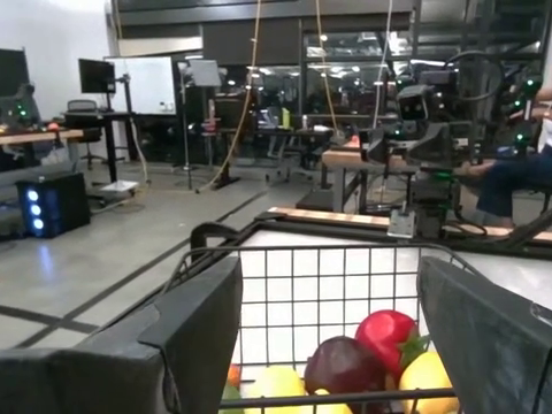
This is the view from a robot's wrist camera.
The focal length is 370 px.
**Out of point (354, 354) and point (376, 221), which is closer in?**
point (354, 354)

**For my depth test, please say which of point (447, 140) and point (290, 48) is the farther object.**
point (290, 48)

**I want to know how far point (447, 140) is from point (127, 184). (in m)**
3.92 m

**Check which of point (127, 184) and point (18, 213) is farther from the camera.**
point (127, 184)

**Depth of point (191, 198) from the viewer (m)?**
4.18 m

